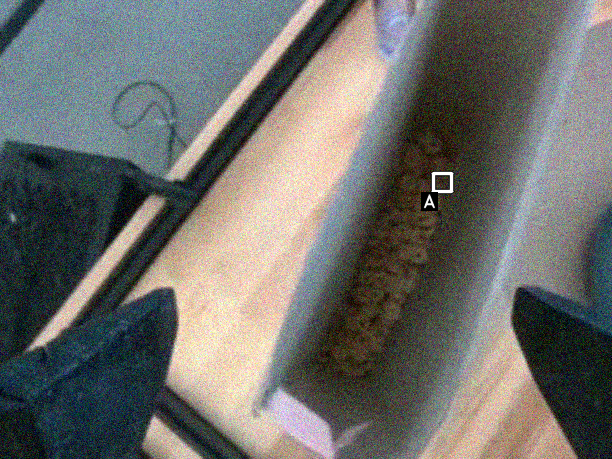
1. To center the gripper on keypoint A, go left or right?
Right, judging by the image.
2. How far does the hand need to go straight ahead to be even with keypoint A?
Roughly 26.4 cm ahead of the tips.
